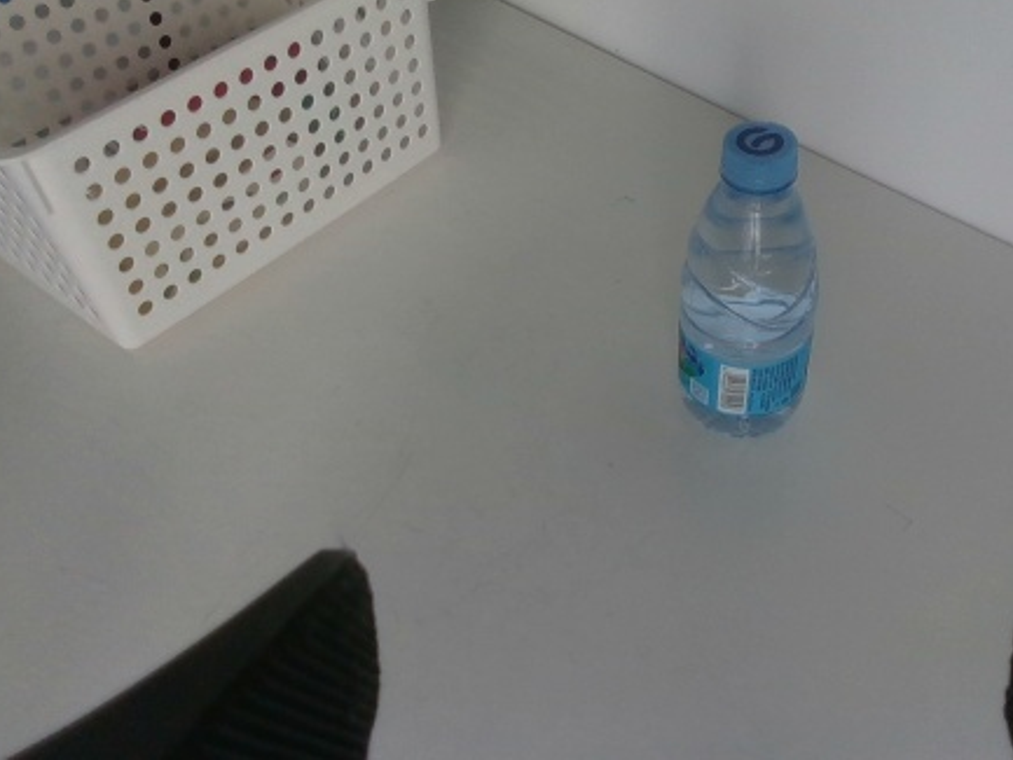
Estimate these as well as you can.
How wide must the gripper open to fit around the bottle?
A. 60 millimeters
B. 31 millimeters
A
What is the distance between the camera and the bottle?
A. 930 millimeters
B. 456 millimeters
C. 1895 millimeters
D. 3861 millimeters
B
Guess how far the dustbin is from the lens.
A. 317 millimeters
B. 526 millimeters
B
